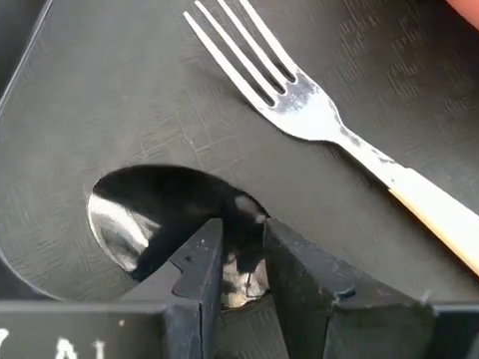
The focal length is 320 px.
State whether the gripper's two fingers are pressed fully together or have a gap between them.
A gap between them
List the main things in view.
A fork with a pale handle, a shiny spoon-like piece, a dark textured surface and black gripper fingers are in view.
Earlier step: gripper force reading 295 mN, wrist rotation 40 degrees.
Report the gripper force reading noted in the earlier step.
295 mN
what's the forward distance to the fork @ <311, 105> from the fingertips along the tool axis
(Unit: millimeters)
around 30 millimeters
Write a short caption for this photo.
Gripper over cutlery on a dark surface
